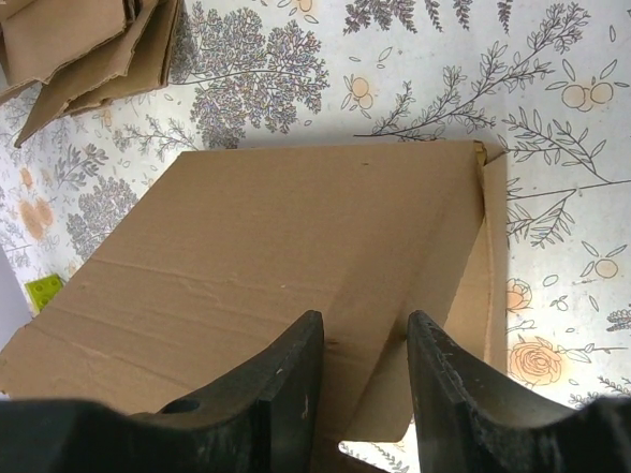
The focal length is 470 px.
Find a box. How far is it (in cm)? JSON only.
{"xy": [231, 259], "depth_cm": 20.2}
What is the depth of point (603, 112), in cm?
18.8
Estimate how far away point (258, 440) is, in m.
0.067
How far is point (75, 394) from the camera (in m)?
0.186
